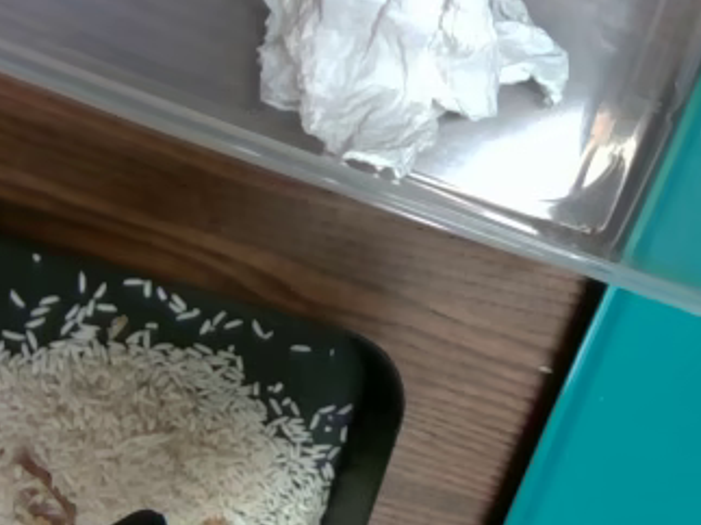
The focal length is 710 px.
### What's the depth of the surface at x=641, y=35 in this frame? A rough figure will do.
Along the camera's viewing axis, the surface at x=641, y=35 is 0.26 meters out.

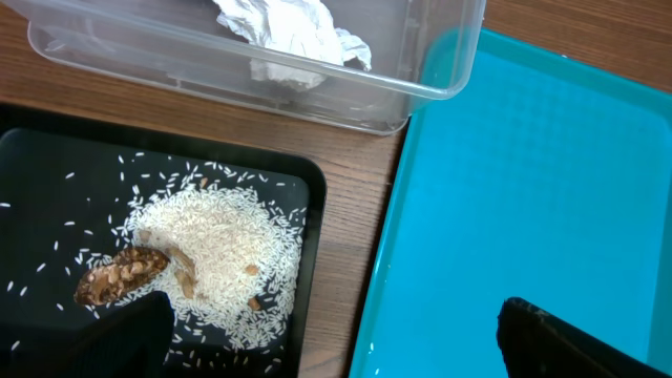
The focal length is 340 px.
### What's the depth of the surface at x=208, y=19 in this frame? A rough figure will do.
Along the camera's viewing axis, the surface at x=208, y=19 is 0.30 meters out.

